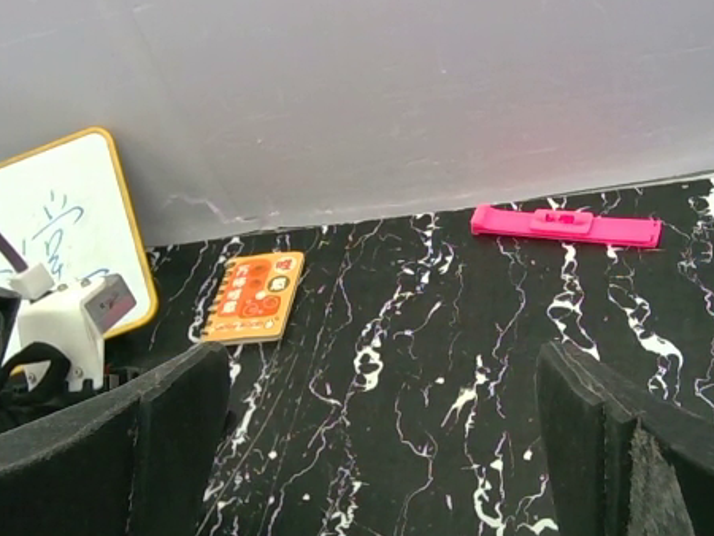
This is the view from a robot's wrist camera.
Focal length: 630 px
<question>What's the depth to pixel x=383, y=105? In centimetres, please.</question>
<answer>56.3 centimetres</answer>
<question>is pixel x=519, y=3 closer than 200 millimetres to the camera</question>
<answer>No</answer>
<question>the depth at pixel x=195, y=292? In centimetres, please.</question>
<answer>63.8 centimetres</answer>
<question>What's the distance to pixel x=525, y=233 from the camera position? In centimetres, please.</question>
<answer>52.9 centimetres</answer>
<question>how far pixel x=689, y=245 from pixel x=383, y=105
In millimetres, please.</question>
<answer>285 millimetres</answer>
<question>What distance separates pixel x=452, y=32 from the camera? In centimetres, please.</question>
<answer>50.2 centimetres</answer>
